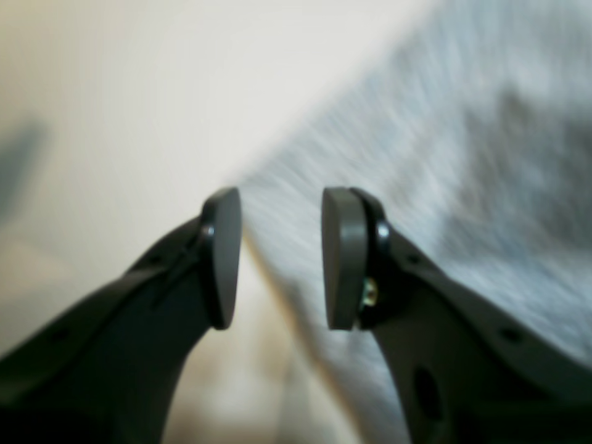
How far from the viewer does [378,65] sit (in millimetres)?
201

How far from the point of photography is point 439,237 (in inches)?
7.24

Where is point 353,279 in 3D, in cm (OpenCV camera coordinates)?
(1.5, 1.5, 8.9)

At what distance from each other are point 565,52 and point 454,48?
5.2cm

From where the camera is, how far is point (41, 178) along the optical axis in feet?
1.078

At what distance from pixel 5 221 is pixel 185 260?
15.13 inches

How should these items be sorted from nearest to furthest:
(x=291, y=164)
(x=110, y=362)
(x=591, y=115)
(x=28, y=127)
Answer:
(x=110, y=362) → (x=591, y=115) → (x=291, y=164) → (x=28, y=127)

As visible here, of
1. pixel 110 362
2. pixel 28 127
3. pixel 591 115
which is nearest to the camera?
pixel 110 362

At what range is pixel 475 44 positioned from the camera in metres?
0.183

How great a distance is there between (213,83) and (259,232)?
11.9 centimetres

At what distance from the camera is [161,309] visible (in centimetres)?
7.6

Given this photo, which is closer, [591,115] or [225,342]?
[591,115]

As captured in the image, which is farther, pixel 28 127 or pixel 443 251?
pixel 28 127

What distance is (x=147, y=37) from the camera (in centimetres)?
28.2

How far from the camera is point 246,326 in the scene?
0.761 ft

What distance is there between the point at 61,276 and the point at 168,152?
16.5 centimetres

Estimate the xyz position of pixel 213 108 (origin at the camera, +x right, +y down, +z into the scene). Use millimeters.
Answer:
(-62, -85, 251)

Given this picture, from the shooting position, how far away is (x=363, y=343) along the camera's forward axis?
19.6cm

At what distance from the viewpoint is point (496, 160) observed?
0.178 m

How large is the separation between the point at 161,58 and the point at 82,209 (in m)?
0.153

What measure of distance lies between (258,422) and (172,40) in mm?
298

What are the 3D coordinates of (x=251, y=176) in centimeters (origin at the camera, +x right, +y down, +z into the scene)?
(-3.1, -3.2, 23.4)

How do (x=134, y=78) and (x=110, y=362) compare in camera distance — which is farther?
(x=134, y=78)
